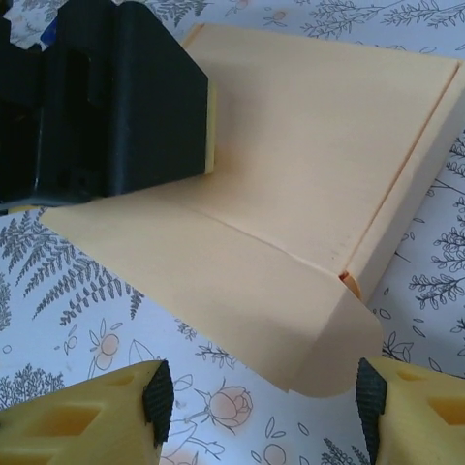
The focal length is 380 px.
With 100mm more along my pointing direction, would I still be short of the paper box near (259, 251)? Yes or no?
no
In the image from the wrist camera, what shift lines the gripper up on the paper box?
1mm to the left / 6mm up
